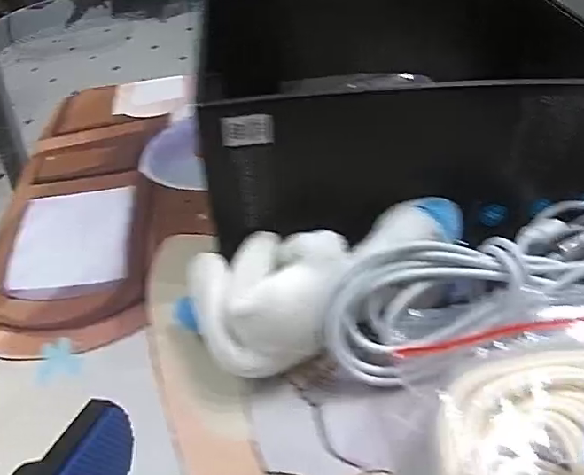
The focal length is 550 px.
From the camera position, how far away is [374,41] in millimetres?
261

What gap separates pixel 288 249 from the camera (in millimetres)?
165

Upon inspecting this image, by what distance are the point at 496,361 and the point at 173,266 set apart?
0.414 ft

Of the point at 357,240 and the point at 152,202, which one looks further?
the point at 152,202

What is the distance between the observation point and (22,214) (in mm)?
240

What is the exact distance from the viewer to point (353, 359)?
0.517 ft

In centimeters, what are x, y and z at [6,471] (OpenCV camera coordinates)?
(-9.3, 7.2, 14.4)

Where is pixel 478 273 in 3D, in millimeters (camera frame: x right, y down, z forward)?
(57, 11, 160)

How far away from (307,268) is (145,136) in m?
0.164

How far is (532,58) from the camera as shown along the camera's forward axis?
0.851 feet

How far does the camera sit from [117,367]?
0.572ft

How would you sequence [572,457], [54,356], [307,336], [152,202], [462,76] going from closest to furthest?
[572,457]
[307,336]
[54,356]
[152,202]
[462,76]

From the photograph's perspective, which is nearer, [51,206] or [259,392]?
[259,392]

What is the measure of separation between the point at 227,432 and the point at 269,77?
0.587 feet

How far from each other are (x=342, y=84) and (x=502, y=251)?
0.141 m

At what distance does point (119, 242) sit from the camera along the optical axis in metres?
0.221

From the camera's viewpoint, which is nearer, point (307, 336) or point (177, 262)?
point (307, 336)

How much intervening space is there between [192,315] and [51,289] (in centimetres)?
7.1

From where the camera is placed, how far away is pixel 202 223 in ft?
0.745

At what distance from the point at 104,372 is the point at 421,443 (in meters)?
0.105

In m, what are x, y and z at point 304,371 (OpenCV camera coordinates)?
(0.003, 0.043, 0.170)

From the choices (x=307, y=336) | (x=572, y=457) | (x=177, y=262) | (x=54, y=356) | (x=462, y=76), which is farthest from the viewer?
(x=462, y=76)

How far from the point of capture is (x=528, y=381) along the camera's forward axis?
0.422ft
